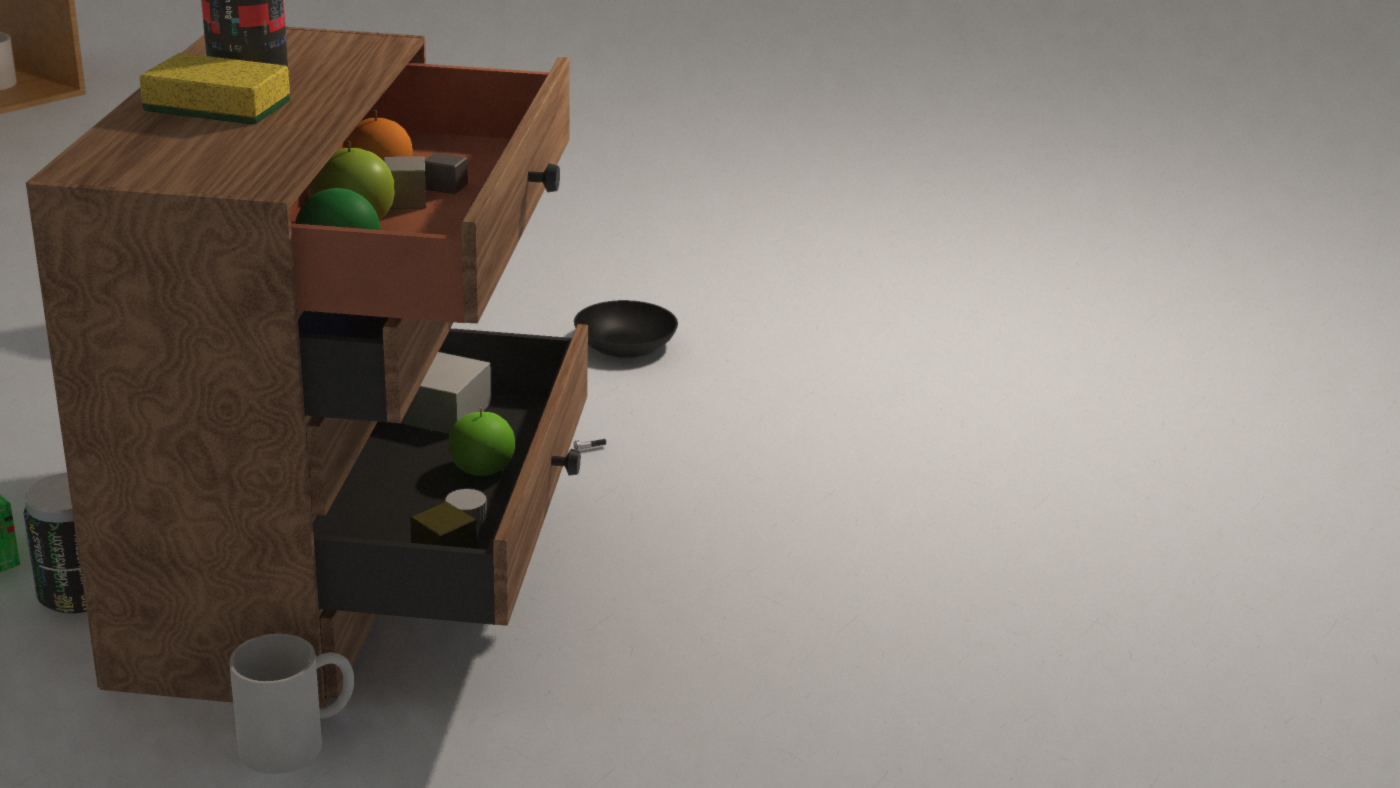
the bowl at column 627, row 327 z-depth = 8.2 feet
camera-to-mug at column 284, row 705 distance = 5.4 feet
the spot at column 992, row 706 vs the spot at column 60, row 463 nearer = The spot at column 992, row 706
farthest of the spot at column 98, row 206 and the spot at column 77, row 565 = The spot at column 77, row 565
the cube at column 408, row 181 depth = 5.8 feet
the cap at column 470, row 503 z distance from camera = 6.0 feet
